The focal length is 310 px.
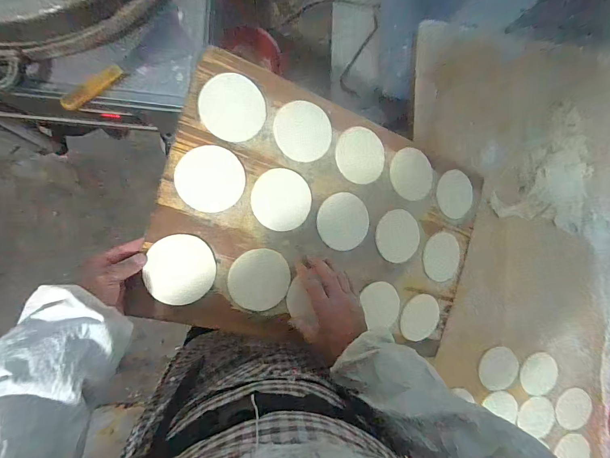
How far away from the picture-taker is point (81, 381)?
0.976ft

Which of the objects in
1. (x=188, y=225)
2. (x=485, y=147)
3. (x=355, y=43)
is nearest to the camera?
(x=188, y=225)

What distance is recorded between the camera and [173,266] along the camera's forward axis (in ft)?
1.401

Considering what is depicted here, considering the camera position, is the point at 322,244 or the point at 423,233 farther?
the point at 423,233

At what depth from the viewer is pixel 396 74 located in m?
0.840

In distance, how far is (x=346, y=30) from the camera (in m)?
0.971

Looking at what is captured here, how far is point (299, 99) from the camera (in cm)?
48.0

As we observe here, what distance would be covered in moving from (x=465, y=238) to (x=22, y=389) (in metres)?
0.688

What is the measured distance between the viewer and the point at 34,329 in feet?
0.991

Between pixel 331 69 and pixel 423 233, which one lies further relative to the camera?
pixel 331 69

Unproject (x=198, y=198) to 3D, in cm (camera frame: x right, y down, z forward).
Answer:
(-15.0, -4.4, 43.5)

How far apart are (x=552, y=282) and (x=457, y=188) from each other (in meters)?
0.335

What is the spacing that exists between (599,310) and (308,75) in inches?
42.26

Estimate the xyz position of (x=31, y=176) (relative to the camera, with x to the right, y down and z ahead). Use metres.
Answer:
(-0.891, -0.171, 1.007)

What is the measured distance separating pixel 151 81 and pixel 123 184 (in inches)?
27.91

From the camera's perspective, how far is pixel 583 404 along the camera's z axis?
0.680m

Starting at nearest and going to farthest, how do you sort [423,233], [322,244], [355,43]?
[322,244]
[423,233]
[355,43]

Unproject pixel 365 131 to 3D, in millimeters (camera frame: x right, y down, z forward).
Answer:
(102, -163, 516)

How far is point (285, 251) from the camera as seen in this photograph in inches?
19.29

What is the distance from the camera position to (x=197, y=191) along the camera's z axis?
1.420 ft

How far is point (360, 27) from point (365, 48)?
0.201 feet

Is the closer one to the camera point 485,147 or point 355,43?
point 485,147

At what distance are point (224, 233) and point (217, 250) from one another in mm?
27
